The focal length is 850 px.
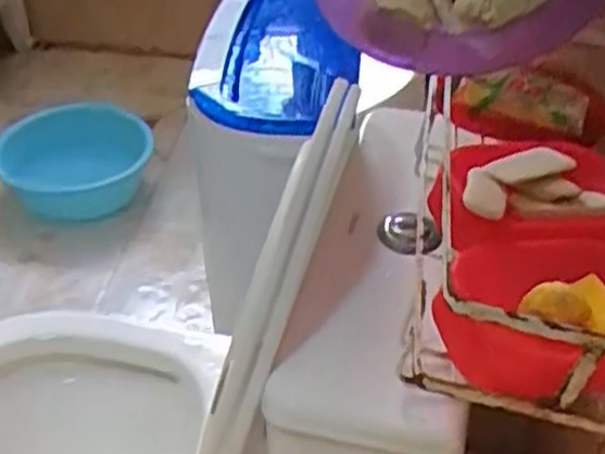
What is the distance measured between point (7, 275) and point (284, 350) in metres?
1.202

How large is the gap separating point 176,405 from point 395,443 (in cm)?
57.2

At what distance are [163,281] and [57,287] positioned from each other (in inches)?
9.05

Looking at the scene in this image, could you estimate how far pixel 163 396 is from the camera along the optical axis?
3.412ft

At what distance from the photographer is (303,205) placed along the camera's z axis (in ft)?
1.872

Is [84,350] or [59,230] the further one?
[59,230]

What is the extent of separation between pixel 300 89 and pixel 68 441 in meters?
0.569

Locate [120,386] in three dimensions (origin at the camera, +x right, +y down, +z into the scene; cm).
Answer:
(-22.5, 19.6, 104.1)

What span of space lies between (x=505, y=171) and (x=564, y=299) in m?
0.103

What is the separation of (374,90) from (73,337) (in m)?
0.468

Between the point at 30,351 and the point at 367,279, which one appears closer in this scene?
the point at 367,279

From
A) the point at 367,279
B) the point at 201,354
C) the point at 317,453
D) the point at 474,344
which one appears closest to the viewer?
the point at 474,344

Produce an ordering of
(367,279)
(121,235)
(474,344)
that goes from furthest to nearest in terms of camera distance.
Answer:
(121,235) → (367,279) → (474,344)

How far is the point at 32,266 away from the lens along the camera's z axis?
5.304ft

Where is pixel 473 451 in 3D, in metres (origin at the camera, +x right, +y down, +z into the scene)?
(0.197, 0.259, 0.975)

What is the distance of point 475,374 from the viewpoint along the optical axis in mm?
460

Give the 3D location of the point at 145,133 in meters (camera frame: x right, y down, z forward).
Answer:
(-0.259, -0.154, 1.389)

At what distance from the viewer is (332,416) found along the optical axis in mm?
534

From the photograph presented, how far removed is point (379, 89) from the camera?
101.7cm

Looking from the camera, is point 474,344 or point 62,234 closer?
point 474,344

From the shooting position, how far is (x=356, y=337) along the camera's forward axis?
58.0cm

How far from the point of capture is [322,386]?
1.845ft

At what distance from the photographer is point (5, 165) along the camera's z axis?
1.579 metres
